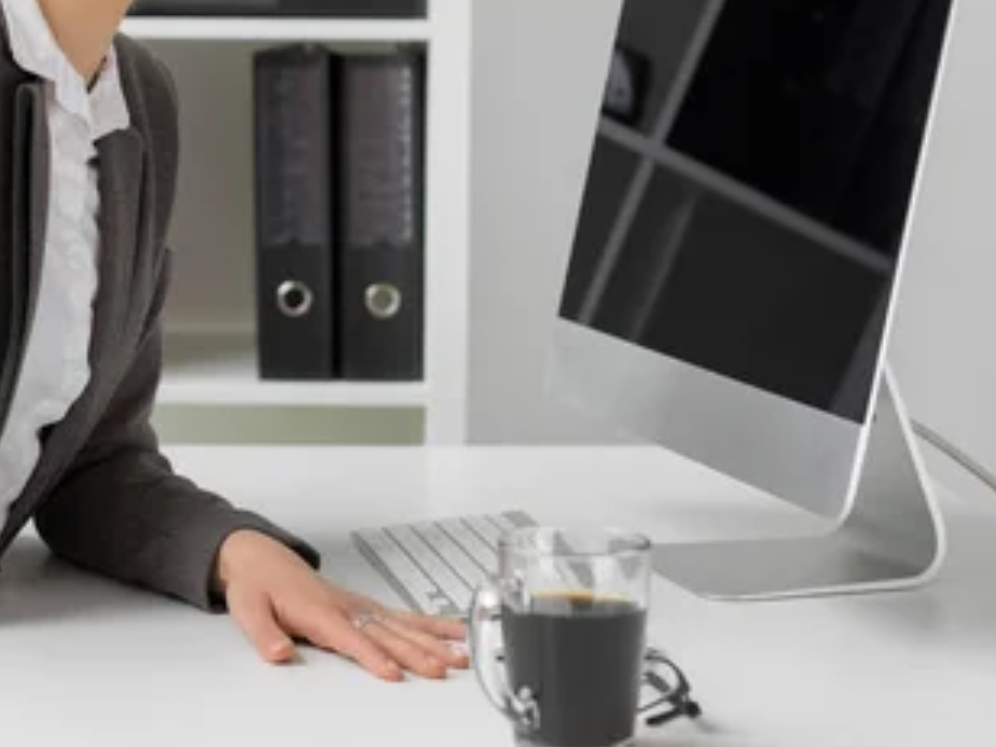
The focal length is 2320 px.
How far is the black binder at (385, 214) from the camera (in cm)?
253.9
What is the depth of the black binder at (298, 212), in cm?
254.5
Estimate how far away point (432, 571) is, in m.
1.59
